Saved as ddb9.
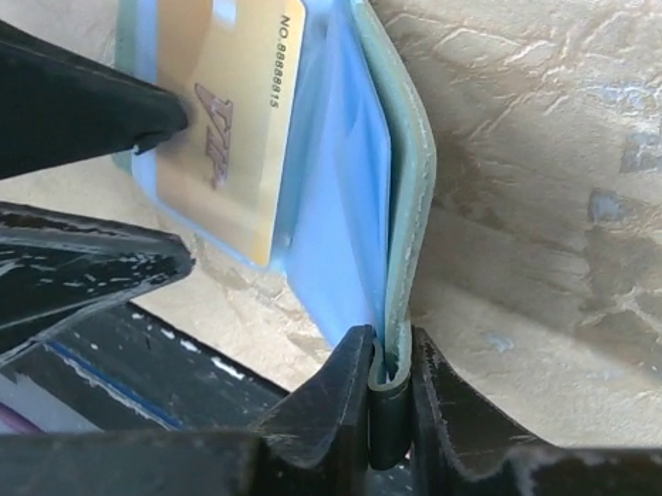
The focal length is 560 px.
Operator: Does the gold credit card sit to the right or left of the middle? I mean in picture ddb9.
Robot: Left
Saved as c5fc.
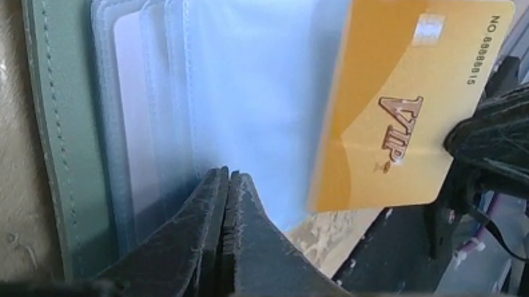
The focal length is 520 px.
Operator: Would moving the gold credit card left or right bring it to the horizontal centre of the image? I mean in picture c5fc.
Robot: Left
